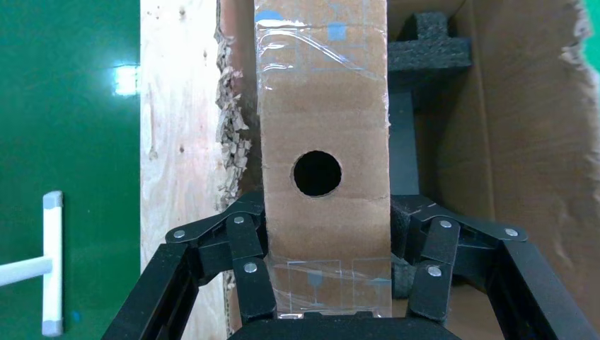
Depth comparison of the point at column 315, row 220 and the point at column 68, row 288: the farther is the point at column 68, row 288.
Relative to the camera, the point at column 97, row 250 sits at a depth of 0.491 meters.
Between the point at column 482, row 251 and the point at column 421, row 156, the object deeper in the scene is the point at column 421, row 156.
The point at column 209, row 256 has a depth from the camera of 0.115 meters.
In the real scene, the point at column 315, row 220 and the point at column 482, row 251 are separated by 0.061 meters, point to point.
